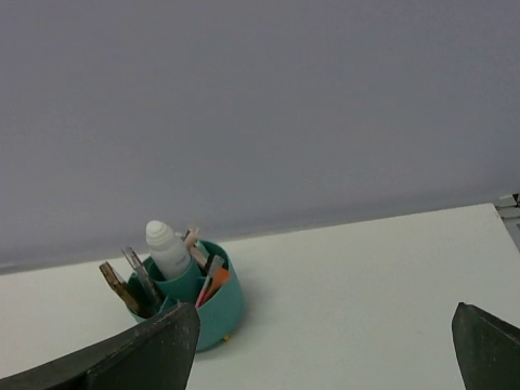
### How far should I advance the hand so its fingertips are level with the white bottle, in cm?
26.8

### left or right for the white bottle
left

